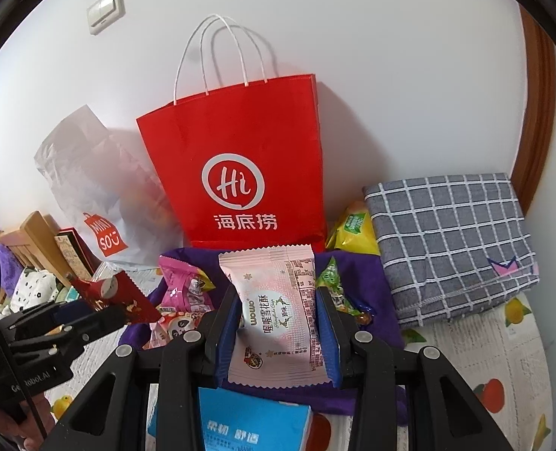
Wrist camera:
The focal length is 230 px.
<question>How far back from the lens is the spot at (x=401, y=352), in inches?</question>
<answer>~2.7 inches</answer>
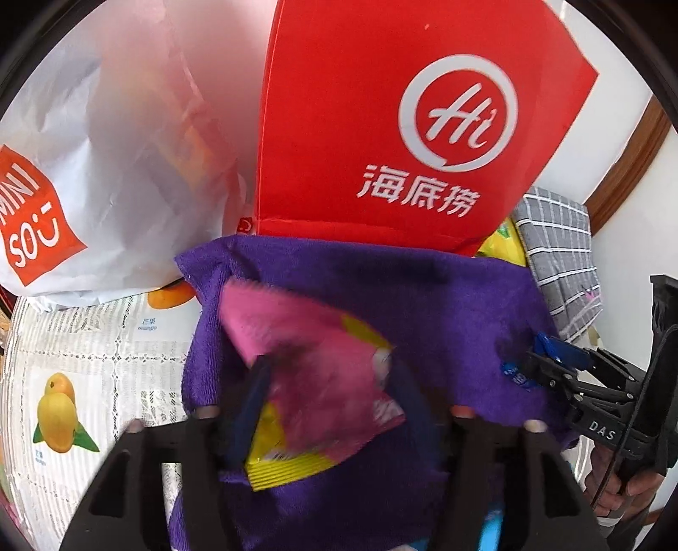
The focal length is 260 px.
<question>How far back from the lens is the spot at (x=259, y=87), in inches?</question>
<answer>~6.3 inches</answer>
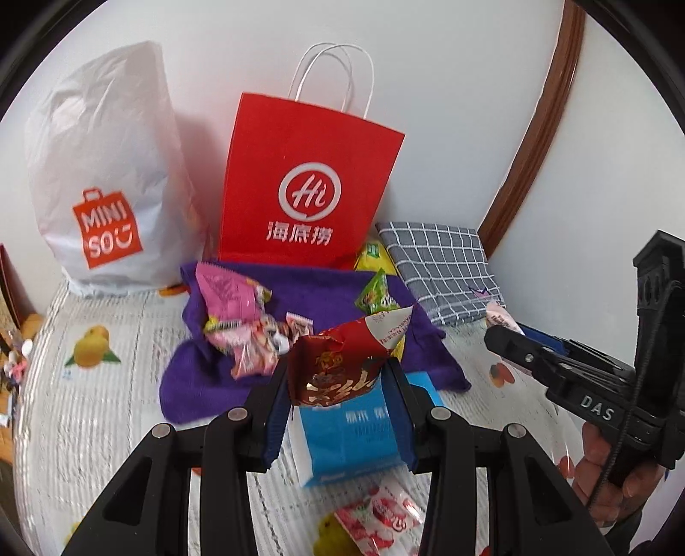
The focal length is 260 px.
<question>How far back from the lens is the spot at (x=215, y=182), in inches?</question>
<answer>~14.4 inches</answer>
